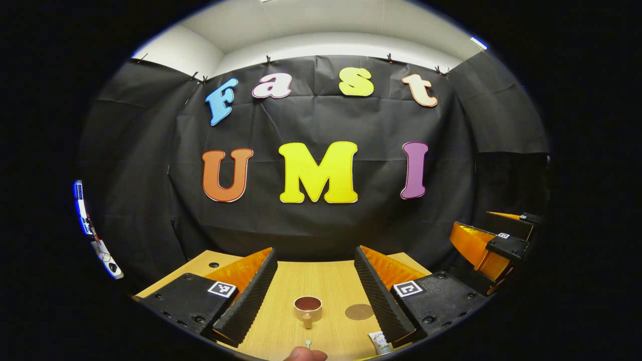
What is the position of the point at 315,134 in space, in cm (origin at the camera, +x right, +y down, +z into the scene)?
(-1.7, -24.7, 67.5)

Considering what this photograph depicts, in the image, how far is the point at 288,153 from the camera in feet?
2.211

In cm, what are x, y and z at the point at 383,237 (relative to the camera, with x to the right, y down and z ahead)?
(30.3, 29.0, 68.0)

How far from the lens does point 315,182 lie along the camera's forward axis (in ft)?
2.211

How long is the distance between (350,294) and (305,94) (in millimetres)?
979

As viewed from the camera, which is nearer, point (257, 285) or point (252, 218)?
point (257, 285)

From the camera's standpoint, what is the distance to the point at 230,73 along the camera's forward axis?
0.682 m

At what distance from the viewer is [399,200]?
671 mm

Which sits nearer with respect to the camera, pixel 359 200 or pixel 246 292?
pixel 246 292

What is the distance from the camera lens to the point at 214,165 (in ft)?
2.165

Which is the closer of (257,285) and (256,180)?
(257,285)

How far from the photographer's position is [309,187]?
2.206ft

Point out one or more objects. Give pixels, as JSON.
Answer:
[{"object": "small tan cup", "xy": [307, 308]}, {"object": "round brown coaster", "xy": [359, 312]}, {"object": "wooden desktop", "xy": [281, 326]}, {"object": "toothpaste tube", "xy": [377, 342]}, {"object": "toothbrush", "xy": [308, 344]}]

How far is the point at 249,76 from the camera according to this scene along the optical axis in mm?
686

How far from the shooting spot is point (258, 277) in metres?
0.088

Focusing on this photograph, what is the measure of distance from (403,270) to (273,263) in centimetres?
11.0

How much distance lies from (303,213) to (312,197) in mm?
89

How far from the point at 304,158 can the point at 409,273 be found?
63.6 centimetres
